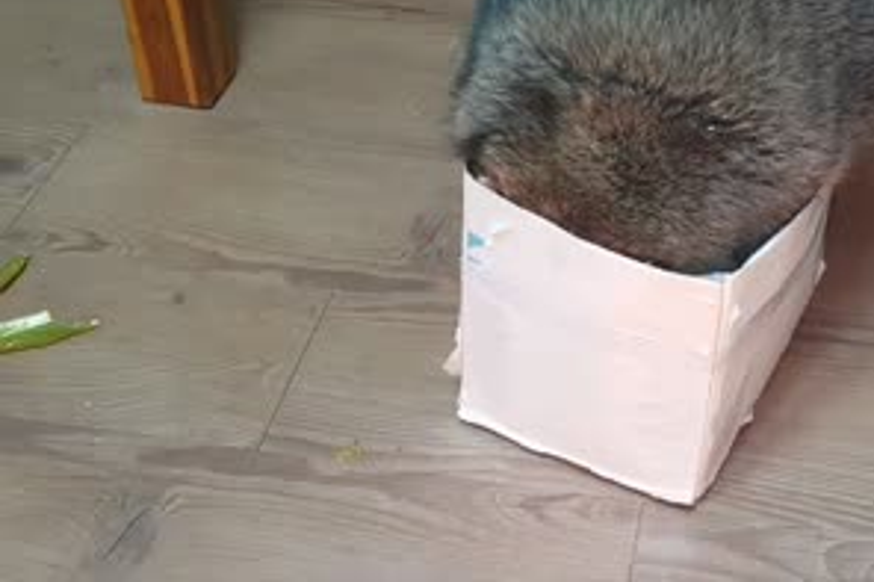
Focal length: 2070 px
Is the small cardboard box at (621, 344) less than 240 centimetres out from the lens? yep
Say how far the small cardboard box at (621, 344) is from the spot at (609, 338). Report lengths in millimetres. 11 millimetres
